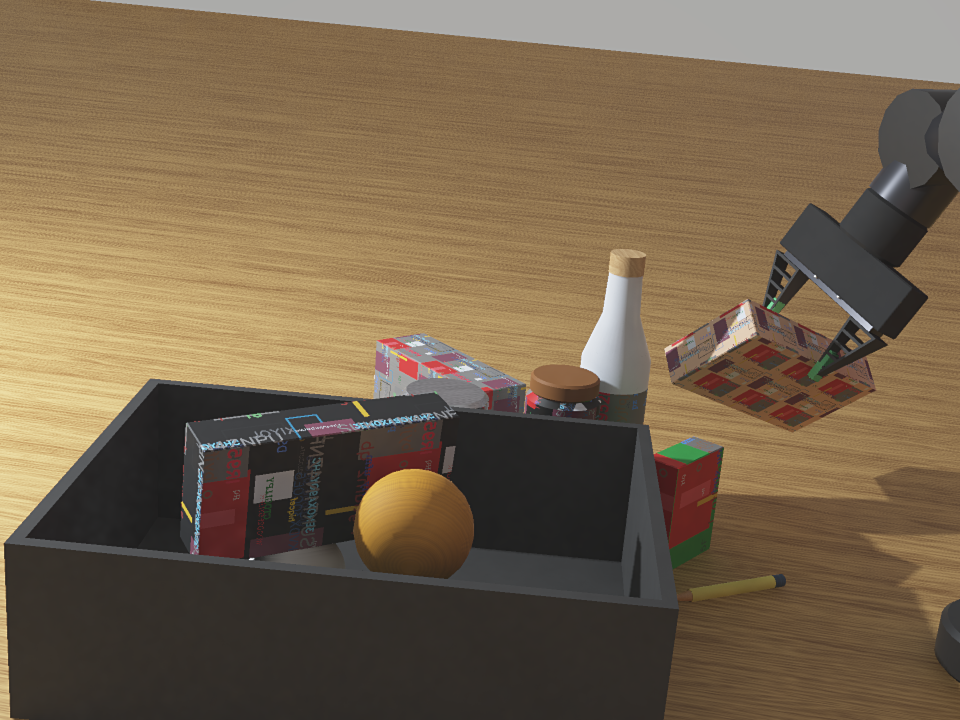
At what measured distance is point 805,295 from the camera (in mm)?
1972

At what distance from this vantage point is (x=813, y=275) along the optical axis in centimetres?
120.8

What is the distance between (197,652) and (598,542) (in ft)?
1.273

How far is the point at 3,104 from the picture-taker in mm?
3007

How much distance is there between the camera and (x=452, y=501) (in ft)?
2.870

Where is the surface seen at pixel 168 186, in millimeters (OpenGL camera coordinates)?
(-535, 298, -2337)

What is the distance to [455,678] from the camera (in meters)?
0.816

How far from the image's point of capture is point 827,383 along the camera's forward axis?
4.004 ft

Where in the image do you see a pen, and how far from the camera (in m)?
(732, 588), 1.066 m

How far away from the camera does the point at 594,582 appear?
1068 mm

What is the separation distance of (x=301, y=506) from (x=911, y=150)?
1.939 ft

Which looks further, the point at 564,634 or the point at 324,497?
the point at 324,497

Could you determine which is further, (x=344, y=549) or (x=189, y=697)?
(x=344, y=549)

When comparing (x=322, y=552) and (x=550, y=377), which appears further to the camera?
(x=550, y=377)

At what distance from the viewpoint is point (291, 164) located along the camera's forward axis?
2.609 m

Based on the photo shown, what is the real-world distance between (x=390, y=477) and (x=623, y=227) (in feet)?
4.872

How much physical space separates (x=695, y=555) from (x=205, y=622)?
46.6 cm

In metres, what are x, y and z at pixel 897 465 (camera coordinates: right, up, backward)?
(0.419, -0.106, -1.363)
